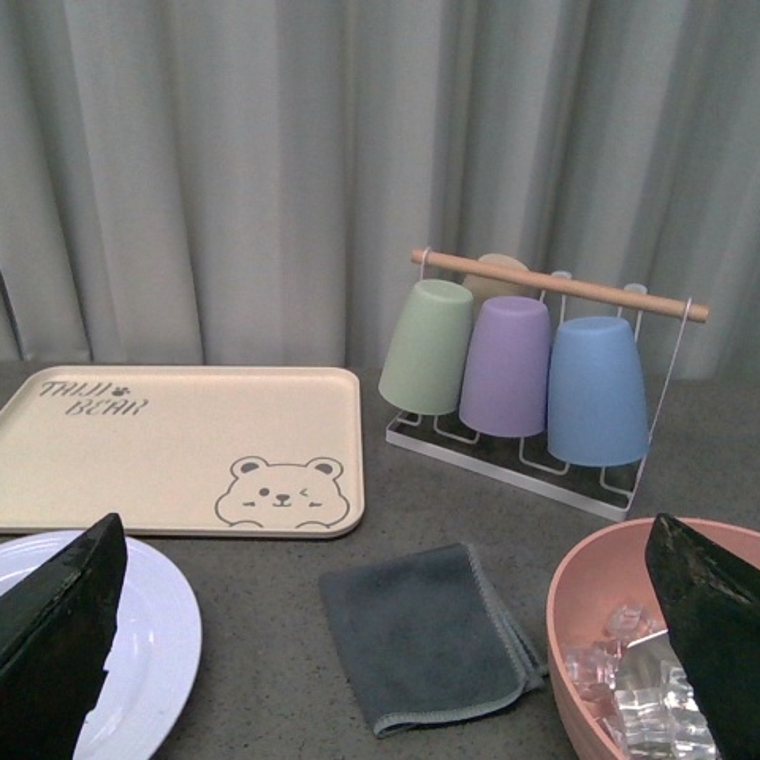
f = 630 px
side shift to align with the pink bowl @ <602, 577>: 16.9 centimetres to the right
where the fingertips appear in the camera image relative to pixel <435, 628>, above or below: above
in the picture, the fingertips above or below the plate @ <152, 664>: above
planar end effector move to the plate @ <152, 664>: 11.4 centimetres to the left, 27.9 centimetres down
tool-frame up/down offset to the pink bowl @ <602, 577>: 23.1 centimetres down
